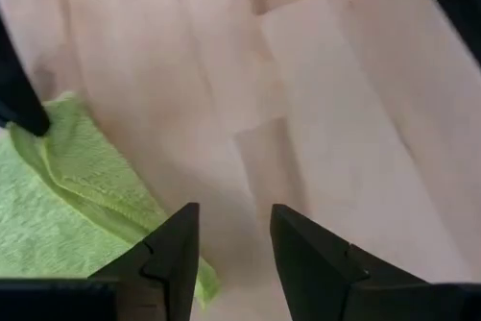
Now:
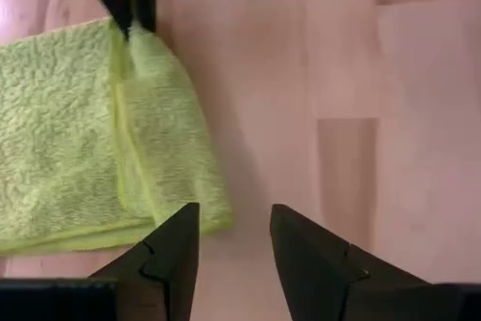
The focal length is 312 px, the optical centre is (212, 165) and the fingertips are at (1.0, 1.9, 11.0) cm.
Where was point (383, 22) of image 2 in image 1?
[266, 30]
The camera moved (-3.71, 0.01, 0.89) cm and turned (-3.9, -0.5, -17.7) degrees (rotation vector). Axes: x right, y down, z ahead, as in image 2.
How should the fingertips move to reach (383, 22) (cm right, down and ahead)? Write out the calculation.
In image 1: (266, 30)
Lens distortion: small
Corrected for the turn = (266, 30) rotated by (3.9, 0.5, 17.7) degrees = (314, 28)
Disparity in x = 314 − 383 = -69 px
Pixels from centre = 314 − 212 = 102 px
Depth = (focal length × move right − pixels from centre × move ahead) ÷ disparity = (312 × (-3.71) − 102 × 0.89) ÷ (-69) = (-1157.52 − 90.78) ÷ (-69) = -1248.3 ÷ (-69) = 18.1 cm
Right of the camera = (x − centre x) × depth ÷ focal length = (383 − 212) × 18.1 ÷ 312 = 9.9 cm
Down from the camera = (y − centre y) × depth ÷ focal length = (22 − 165) × 18.1 ÷ 312 = -8.3 cm
From the fingertips = (right, down, depth) − fingertips = (9.9, -8.3, 18.1) − (1.0, 1.9, 11.0) = (8.9, -10.2, 7.1) cm
Between the fingers? no
